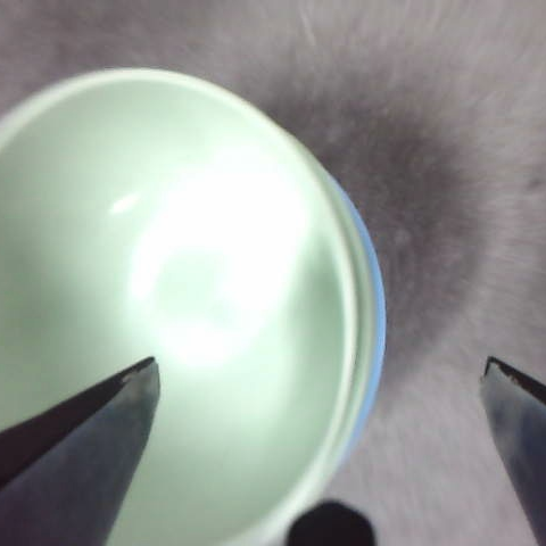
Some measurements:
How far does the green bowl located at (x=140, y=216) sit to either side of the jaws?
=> 7.2 cm to the left.
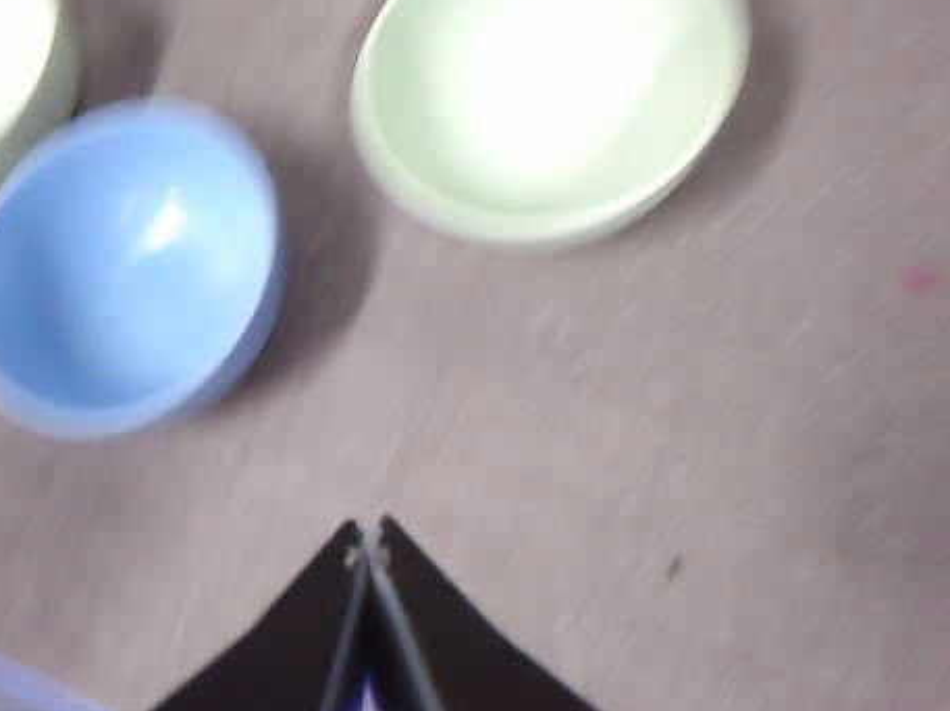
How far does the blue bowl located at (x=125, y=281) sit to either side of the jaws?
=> 11.0 cm to the left.
